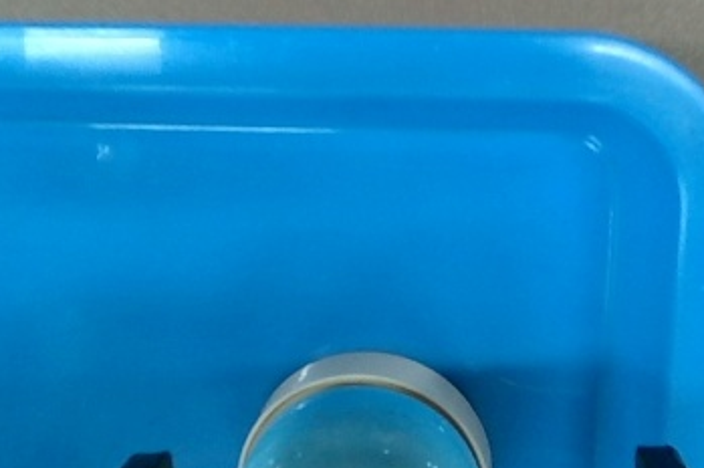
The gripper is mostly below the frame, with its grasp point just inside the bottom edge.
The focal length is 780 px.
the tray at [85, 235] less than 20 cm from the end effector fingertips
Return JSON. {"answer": true}
